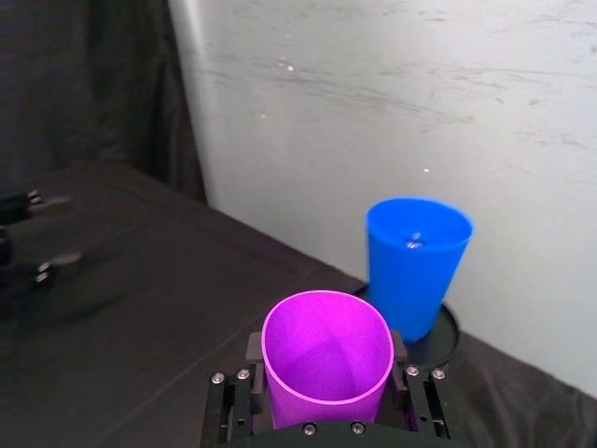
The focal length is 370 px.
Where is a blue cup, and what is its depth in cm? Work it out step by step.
Position in the image: (417, 264)
Edges: (366, 248), (449, 284)
Size in the image = sqrt((449 - 366)^2 + (284 - 248)^2) = 90 px
True size: about 5.3 cm
Distance = focal length * true size / size in the image = 370 * 5.3 / 90 = 21.8 cm
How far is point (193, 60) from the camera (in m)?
0.935
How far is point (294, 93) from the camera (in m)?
0.774
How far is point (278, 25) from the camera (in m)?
0.733
